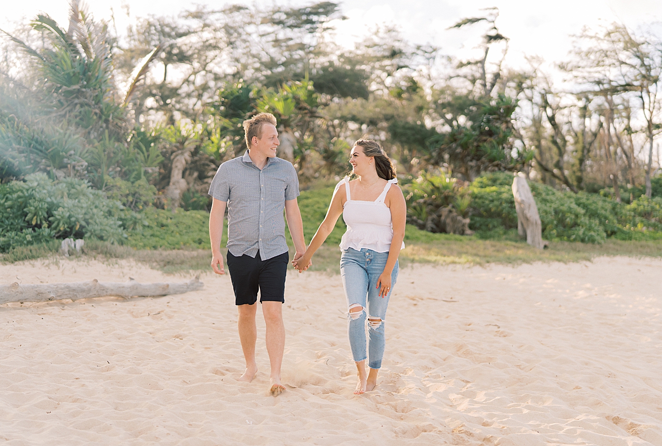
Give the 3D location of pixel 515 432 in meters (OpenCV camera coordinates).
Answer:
(1.11, 1.26, 3.11)

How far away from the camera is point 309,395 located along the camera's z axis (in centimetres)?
360

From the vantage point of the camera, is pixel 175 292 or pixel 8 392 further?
pixel 175 292

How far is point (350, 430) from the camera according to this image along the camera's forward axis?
3058 millimetres

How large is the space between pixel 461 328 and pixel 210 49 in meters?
23.1

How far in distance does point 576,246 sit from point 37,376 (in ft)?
46.1

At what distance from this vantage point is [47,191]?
10.4 metres

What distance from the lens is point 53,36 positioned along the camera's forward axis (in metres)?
13.1

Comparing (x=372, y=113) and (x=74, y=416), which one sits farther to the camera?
(x=372, y=113)

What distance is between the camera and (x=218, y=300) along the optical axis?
691cm

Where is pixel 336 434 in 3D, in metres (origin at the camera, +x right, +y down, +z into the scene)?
(0.03, 1.22, 2.98)

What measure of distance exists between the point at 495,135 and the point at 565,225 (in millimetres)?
5585

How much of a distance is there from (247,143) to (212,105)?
48.9ft

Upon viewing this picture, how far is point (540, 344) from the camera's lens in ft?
16.9

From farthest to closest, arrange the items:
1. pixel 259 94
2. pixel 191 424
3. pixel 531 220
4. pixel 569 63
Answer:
pixel 569 63, pixel 259 94, pixel 531 220, pixel 191 424

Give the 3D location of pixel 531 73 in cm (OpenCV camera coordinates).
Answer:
(1017, -757, 2633)

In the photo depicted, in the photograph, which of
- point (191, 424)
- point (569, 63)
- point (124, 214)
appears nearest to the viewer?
point (191, 424)

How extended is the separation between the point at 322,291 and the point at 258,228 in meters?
4.26

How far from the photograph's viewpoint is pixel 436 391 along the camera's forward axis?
3.88 m

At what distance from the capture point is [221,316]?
6.08m

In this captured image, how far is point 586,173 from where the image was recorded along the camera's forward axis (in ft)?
87.5

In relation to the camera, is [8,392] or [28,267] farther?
[28,267]

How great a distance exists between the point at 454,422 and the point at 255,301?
157 cm
